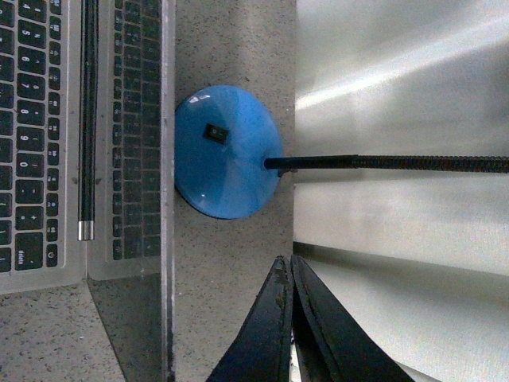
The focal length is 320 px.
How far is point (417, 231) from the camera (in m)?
0.272
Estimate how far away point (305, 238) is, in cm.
39.6
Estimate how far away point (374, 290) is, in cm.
32.1
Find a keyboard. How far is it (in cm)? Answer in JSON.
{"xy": [30, 23], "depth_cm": 22.9}
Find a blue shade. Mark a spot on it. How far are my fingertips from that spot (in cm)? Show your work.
Where the fingertips would meet: at (279, 266), depth ≈ 10.0 cm
Blue shade: at (223, 179), depth ≈ 31.6 cm
Ahead = object depth - fingertip depth = 31.6 - 10.0 = 21.6 cm
Right of the fingertips ≈ -3.9 cm
Down from the fingertips ≈ -3.8 cm
Straight-line distance = sqrt(ahead^2 + right^2 + down^2) = sqrt(21.6^2 + (-3.9)^2 + (-3.8)^2) = 22.3 cm
